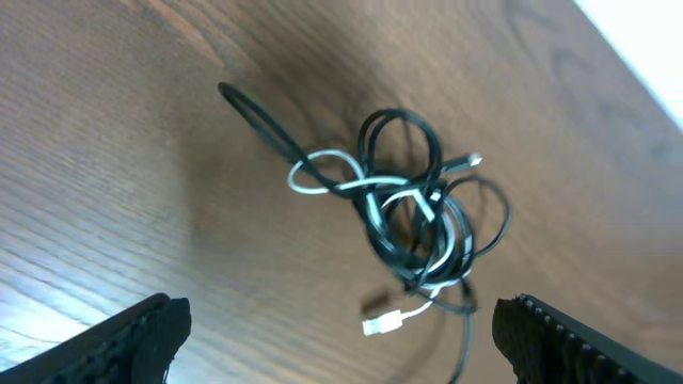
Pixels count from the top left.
From the wrist cam's viewpoint, getting the tool on the small flat white plug near (381,322) means going down.
The along-axis distance from the fingertips to the small flat white plug near (381,322) works out to 0.118 metres.
The side of the gripper that the small flat white plug near (381,322) is on is the right.
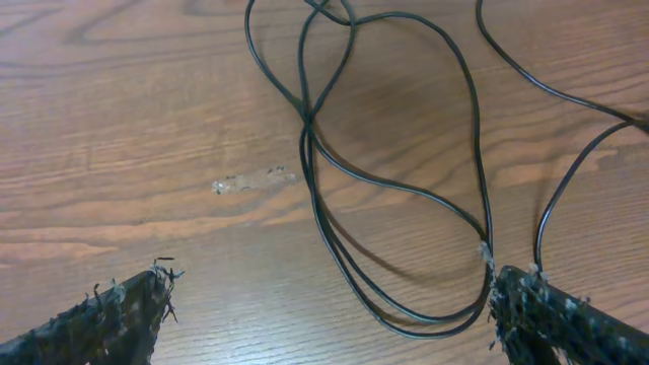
The along-axis distance from the fingertips to the small whitish scuff near (254,183) works out to 0.220 metres.
The side of the gripper that the small whitish scuff near (254,183) is on is the left.
